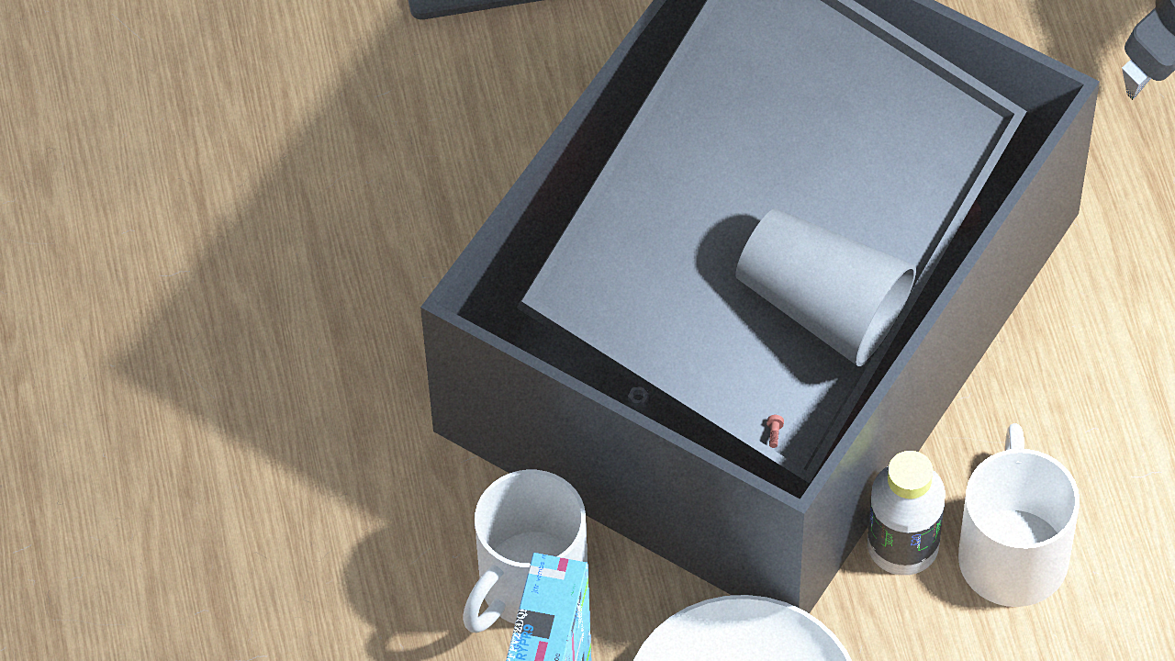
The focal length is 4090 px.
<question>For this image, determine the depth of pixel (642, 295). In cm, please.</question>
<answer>280 cm</answer>
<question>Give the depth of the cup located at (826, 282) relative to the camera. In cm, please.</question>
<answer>274 cm</answer>
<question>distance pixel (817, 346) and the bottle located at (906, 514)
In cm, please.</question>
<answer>14 cm</answer>
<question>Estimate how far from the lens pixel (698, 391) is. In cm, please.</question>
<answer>279 cm</answer>
